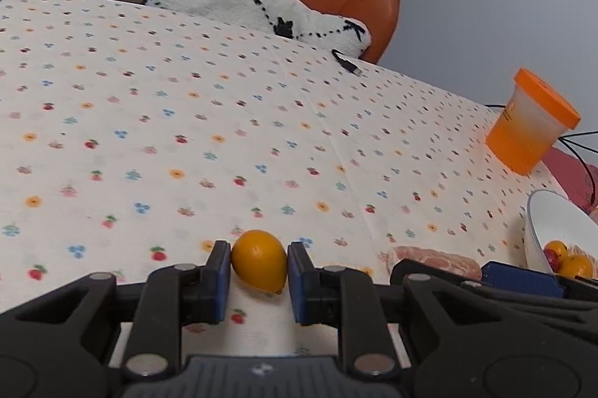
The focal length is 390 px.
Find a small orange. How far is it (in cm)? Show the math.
Location: (257, 257)
Endpoints: (251, 286), (269, 233)
Size in the image = sqrt((269 - 251)^2 + (286 - 233)^2) = 56 px
True size ≈ 2.3 cm
Distance = focal length * true size / size in the image = 390 * 2.3 / 56 = 16.0 cm
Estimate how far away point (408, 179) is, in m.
0.293
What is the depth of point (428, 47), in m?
1.441
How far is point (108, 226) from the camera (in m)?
0.172
